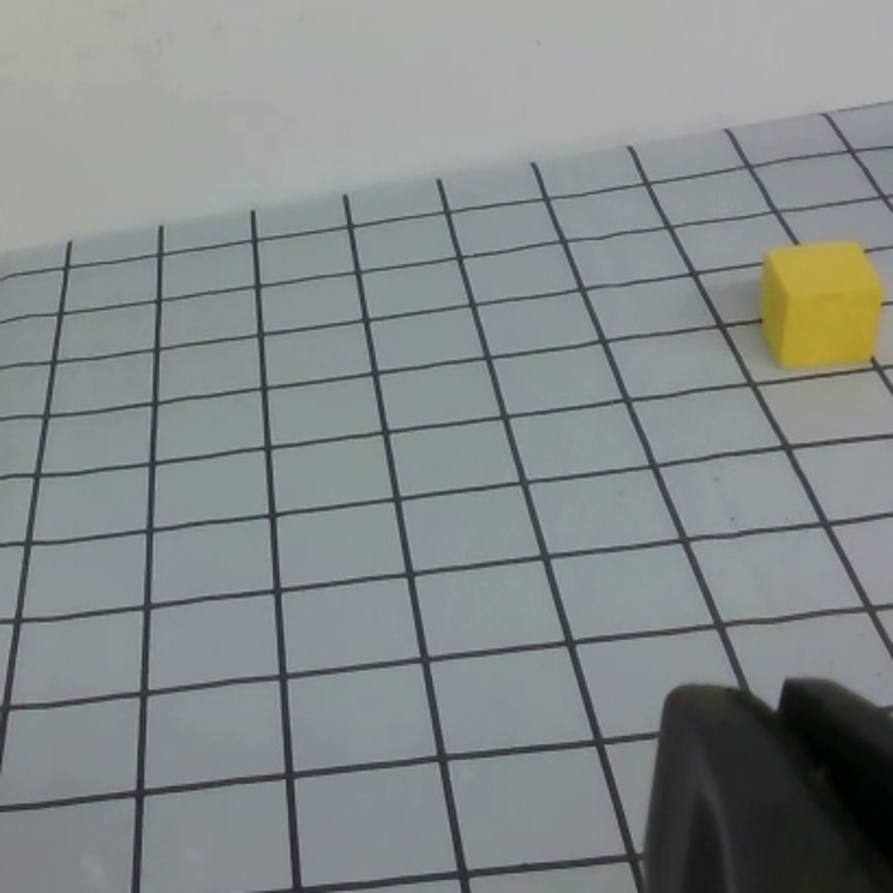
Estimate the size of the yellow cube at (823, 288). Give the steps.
Real size ~ 5.2 cm
Edge pixels: (823, 243), (823, 363)
Size in pixels = 363 - 243 = 120 px
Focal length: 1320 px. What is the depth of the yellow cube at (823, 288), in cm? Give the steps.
Depth = focal length * real size / size in pixels = 1320 * 5.2 / 120 = 57.2 cm
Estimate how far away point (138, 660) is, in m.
0.51
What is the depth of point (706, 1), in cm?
69.5
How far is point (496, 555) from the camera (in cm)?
52.0
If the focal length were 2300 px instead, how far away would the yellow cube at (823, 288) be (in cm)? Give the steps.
Depth = focal length * real size / size in pixels = 2300 * 5.2 / 120 = 99.7 cm
